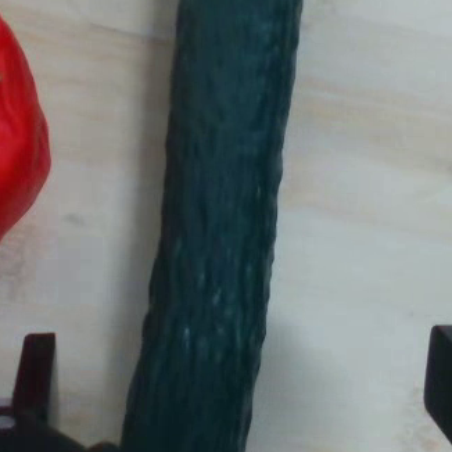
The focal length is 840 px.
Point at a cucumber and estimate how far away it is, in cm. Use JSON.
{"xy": [187, 419], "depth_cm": 22.4}
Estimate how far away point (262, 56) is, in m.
0.246
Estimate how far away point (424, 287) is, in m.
0.276
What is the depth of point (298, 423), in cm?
26.3
